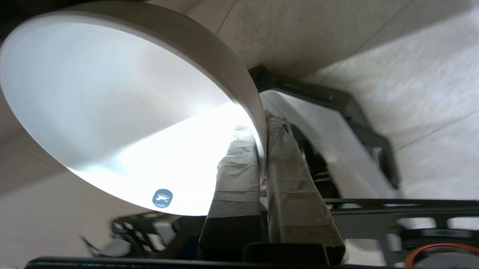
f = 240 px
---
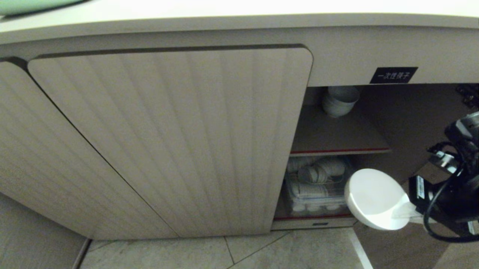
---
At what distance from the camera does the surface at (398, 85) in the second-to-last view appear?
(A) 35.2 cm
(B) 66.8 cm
B
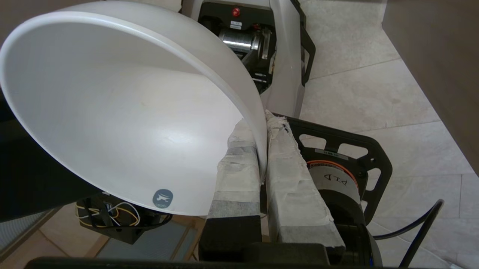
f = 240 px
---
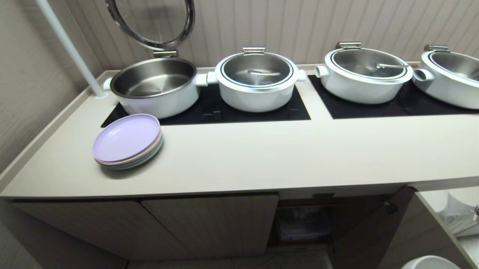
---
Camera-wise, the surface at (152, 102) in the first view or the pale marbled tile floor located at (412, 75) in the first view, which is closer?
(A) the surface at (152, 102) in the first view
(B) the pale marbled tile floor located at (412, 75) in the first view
A
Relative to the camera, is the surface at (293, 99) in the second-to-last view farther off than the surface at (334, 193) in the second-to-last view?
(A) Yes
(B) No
A
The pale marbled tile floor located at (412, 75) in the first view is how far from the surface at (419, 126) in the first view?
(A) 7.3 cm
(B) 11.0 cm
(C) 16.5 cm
C
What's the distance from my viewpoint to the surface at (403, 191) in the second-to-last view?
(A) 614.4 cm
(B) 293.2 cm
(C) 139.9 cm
C
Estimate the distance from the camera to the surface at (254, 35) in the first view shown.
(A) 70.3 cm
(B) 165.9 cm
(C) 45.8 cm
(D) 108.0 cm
A
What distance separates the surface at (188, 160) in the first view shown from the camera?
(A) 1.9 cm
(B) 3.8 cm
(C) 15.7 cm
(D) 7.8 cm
C
